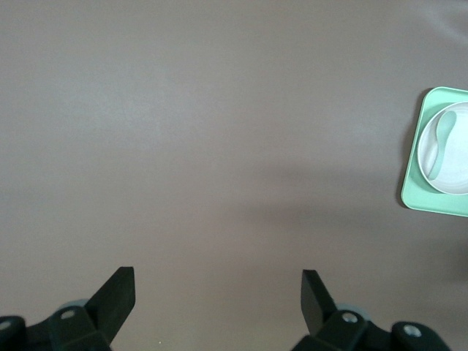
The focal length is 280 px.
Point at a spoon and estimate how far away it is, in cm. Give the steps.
Location: (446, 123)
Opposite edges: (428, 179), (450, 111)
Size in the image = sqrt((450 - 428)^2 + (179 - 111)^2) = 71 px
Actual size: about 15.1 cm
Distance from the camera = focal length * actual size / size in the image = 280 * 15.1 / 71 = 59.5 cm
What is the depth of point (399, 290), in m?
0.657
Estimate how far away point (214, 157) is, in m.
0.598
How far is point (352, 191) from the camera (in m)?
0.622
